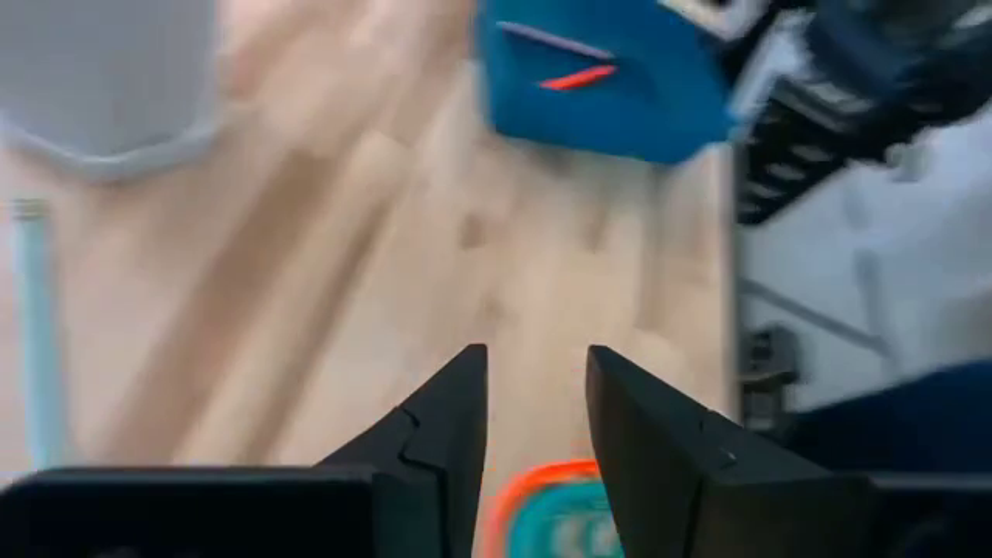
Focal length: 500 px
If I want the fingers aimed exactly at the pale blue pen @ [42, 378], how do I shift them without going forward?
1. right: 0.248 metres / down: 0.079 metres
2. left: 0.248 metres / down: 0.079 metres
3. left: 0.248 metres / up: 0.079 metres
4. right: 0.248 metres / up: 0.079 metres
2.
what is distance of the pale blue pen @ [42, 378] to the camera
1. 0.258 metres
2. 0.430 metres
1.
